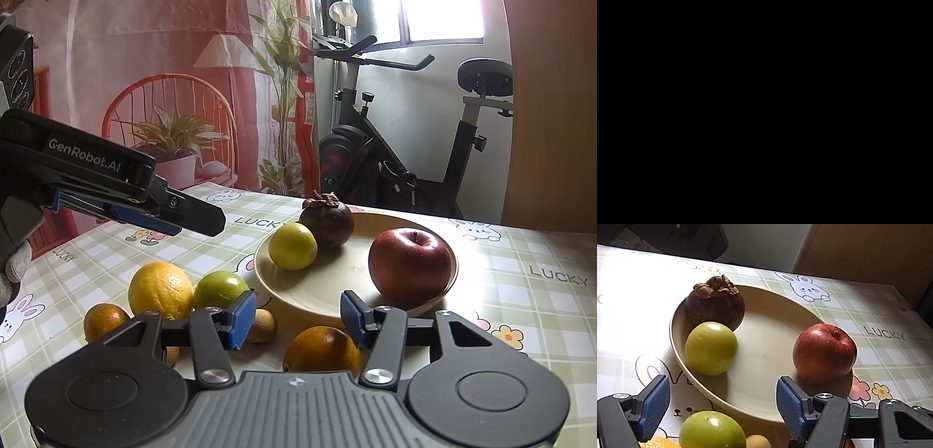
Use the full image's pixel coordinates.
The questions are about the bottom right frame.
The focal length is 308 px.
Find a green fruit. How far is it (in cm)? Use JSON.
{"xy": [712, 439], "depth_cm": 18.6}
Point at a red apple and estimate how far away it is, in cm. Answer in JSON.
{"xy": [825, 353], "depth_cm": 26.7}
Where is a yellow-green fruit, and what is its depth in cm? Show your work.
Location: (711, 348)
Opposite edges: (704, 375), (717, 322)
Span in pixels = √((717 − 704)² + (375 − 322)²) = 55 px
Physical span ≈ 4.7 cm
Depth = focal length × physical span / span in pixels = 308 × 4.7 / 55 = 26.3 cm
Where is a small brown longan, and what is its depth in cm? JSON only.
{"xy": [758, 447], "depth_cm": 21.0}
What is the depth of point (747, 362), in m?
0.31
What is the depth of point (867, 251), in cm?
61.8
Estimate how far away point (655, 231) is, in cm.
113.6
